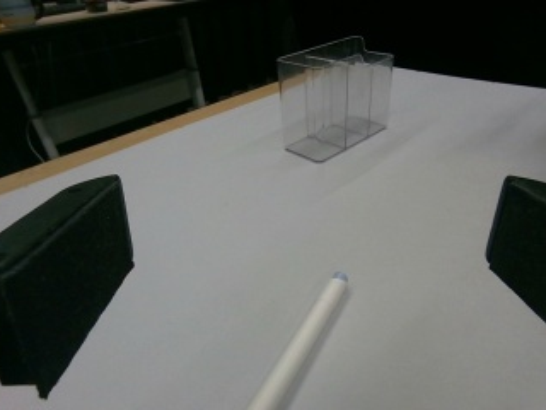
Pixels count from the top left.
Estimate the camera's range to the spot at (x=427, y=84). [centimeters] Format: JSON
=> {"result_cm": 60.6}
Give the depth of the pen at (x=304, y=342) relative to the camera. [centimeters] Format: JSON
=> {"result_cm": 20.9}
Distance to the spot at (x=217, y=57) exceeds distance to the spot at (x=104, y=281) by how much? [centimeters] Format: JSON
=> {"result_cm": 246.4}
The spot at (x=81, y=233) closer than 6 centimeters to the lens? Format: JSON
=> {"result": false}
